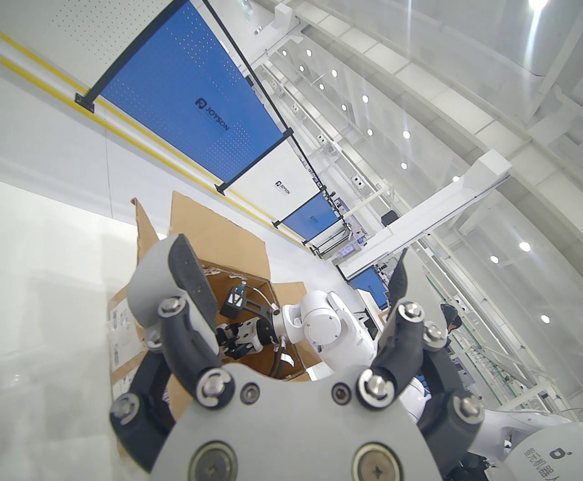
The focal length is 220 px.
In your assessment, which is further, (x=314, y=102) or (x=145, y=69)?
(x=314, y=102)

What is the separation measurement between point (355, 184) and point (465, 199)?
328.9 cm

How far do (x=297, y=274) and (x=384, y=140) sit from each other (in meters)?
6.958

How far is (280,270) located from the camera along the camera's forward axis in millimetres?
3058

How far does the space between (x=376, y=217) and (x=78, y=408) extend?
26.284ft

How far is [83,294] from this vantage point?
1.120ft

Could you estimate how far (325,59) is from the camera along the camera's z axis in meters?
8.099

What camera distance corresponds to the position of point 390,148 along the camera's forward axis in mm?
7969

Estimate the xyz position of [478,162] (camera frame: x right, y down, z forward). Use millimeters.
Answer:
(4631, -2007, 5300)

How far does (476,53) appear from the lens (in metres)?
5.128

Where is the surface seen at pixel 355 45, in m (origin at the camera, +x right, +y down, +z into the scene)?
(2.139, -7.136, 7.551)

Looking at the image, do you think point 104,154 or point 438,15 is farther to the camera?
point 438,15

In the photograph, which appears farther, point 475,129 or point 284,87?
point 284,87

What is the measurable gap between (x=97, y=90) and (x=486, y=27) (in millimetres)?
8026

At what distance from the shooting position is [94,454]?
24.1 centimetres

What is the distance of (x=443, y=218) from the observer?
6.181 metres

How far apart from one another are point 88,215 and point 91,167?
1247 millimetres

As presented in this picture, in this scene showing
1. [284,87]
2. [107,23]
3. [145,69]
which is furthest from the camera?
[284,87]

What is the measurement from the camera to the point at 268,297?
55.5 centimetres

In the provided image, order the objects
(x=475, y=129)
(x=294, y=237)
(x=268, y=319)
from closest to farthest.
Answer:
(x=268, y=319), (x=294, y=237), (x=475, y=129)

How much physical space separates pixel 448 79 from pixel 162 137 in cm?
805.0

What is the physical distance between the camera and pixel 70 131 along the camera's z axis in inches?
49.74

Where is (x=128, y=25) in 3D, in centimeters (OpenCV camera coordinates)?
(-111.1, -142.2, 128.2)
